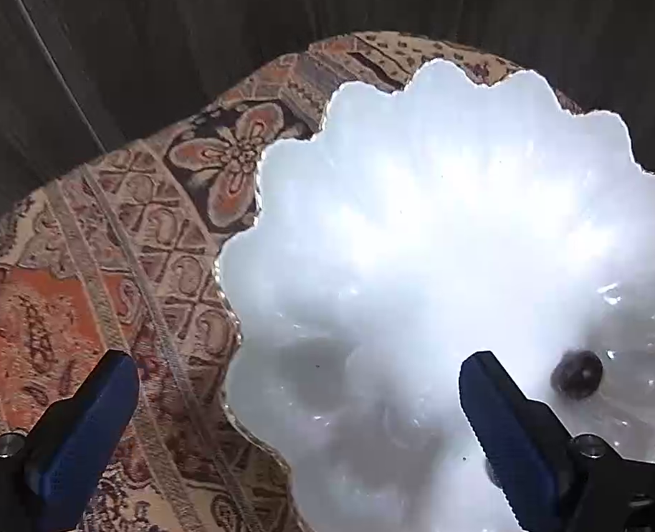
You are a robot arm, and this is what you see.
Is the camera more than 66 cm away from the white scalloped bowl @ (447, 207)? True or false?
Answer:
false
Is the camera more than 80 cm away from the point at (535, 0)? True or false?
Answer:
false
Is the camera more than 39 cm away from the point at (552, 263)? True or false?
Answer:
false
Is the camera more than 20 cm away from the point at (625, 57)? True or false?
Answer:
true
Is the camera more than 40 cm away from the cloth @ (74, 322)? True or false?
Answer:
false
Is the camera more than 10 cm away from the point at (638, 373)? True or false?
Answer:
true
